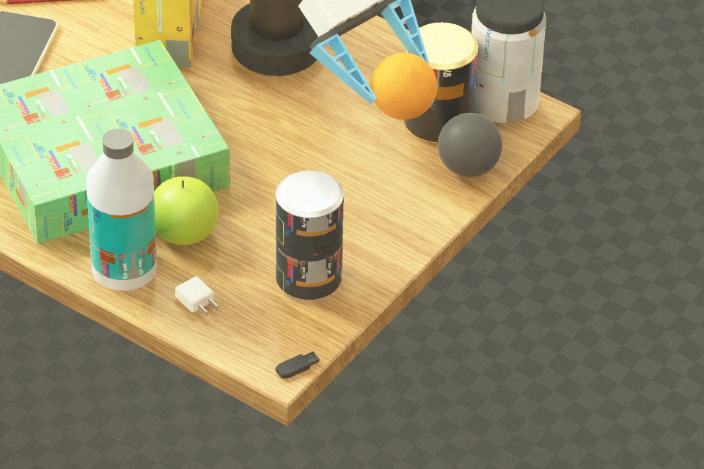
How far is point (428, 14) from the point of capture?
451.8 centimetres

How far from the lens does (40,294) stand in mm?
4062

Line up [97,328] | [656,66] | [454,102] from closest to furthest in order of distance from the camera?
[454,102] → [97,328] → [656,66]

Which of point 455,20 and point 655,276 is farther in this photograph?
point 455,20

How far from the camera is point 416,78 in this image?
109.48 inches

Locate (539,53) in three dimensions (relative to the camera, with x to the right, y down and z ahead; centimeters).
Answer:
(19.5, -18.8, 300.6)

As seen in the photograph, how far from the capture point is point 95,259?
285.7 cm

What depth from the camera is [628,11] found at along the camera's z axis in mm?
4532

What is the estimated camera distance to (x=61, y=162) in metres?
2.922

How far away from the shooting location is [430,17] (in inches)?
177.68

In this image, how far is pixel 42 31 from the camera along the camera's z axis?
10.298 feet

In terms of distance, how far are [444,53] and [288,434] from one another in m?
1.036

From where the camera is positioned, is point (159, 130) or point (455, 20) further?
point (455, 20)

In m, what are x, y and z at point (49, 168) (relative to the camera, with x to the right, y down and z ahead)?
(-0.305, -0.067, 2.916)

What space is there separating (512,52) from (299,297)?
13.92 inches

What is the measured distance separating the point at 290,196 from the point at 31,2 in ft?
1.757

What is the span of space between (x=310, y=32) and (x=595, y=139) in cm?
128.1
